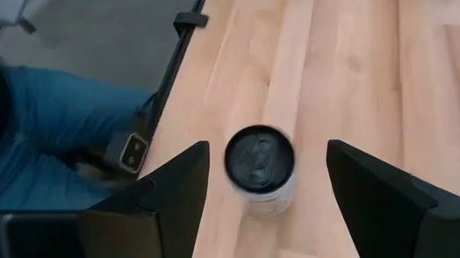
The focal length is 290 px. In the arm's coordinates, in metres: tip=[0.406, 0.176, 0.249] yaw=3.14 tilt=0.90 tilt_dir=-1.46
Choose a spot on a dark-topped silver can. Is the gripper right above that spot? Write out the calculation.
Dark-topped silver can: pixel (260, 170)
Spot straight below the gripper: (284, 230)
Error right in the picture: about -0.013 m
Error up in the picture: about 0.025 m
Picture right, in the arm's axes = (cos(yaw), sin(yaw)) = (cos(3.14), sin(3.14)) = (-1.000, 0.002)
Picture up, in the arm's axes = (-sin(yaw), cos(yaw)) = (-0.002, -1.000)
Move = error right * picture right + error up * picture up = -0.013 * (-1.000, 0.002) + 0.025 * (-0.002, -1.000) = (0.013, -0.025) m
Target = tip + move = (0.406, 0.176) + (0.013, -0.025) = (0.419, 0.151) m
Distance to move = sqrt(0.013^2 + (-0.025)^2) = 0.028 m
Lined up (within 0.02 m)? 0.028 >= 0.02, so no
